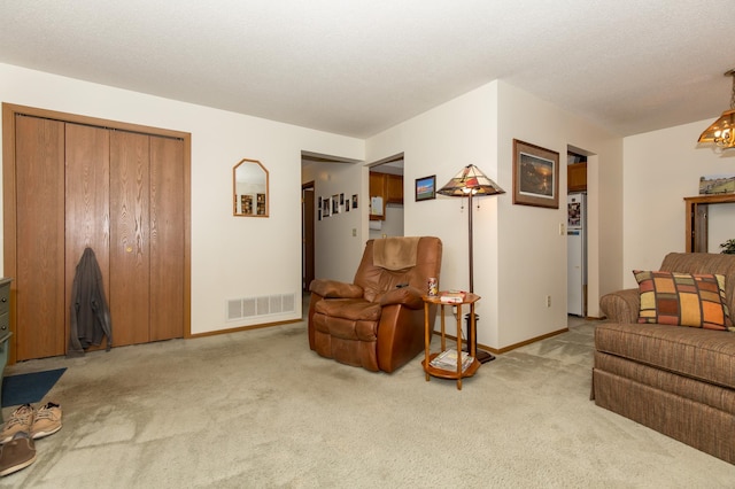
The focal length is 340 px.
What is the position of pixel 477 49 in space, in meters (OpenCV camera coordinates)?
(0.80, -1.42, 2.49)

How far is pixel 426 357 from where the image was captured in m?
2.39

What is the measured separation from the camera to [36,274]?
2881 millimetres

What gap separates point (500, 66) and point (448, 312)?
2259mm

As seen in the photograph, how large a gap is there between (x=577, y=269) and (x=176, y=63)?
4.82m

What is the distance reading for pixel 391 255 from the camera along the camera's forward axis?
317cm

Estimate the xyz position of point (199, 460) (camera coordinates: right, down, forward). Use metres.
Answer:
(-0.76, 0.98, 1.55)

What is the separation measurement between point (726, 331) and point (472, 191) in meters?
1.71

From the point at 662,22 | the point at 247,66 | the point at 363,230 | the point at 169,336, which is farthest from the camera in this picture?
the point at 363,230

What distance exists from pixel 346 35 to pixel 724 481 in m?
3.02

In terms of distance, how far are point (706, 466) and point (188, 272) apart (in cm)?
395

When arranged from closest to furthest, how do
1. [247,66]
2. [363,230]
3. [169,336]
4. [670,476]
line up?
1. [670,476]
2. [247,66]
3. [169,336]
4. [363,230]

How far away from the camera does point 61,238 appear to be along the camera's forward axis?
9.75ft

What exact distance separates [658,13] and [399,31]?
156 centimetres

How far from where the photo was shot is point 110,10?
207cm

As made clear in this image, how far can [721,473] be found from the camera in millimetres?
1445

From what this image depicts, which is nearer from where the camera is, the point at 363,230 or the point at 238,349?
the point at 238,349

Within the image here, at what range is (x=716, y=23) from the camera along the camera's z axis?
2164 mm

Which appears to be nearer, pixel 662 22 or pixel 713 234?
pixel 662 22

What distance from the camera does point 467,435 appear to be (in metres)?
1.73

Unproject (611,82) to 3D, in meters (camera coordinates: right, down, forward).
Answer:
(2.13, -1.42, 2.98)

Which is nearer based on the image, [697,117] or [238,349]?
[238,349]

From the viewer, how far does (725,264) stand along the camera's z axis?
83.4 inches
